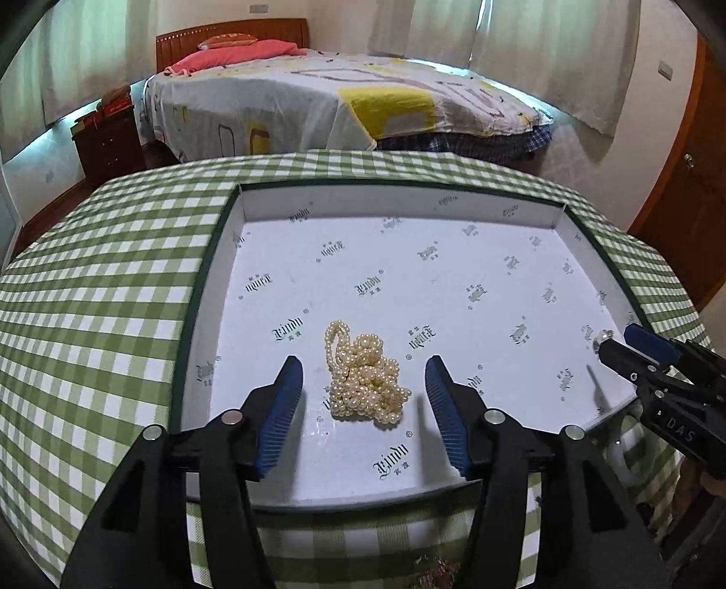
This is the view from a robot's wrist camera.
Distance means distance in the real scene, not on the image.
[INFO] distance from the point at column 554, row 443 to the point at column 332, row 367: 11 cm.
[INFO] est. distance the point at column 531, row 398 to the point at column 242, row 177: 32 cm.
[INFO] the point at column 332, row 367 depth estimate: 14 cm.
